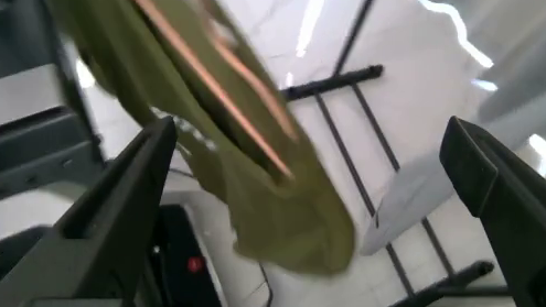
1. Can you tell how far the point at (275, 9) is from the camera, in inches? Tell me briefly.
The range from the camera to the point at (275, 9) is 52.1 inches.
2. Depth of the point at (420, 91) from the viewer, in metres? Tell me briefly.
The point at (420, 91) has a depth from the camera of 1.264 metres.
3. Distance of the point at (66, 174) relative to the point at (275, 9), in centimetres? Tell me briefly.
The distance of the point at (275, 9) from the point at (66, 174) is about 115.2 centimetres.
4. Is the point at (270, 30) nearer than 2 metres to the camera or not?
yes
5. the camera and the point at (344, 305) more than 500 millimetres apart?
yes
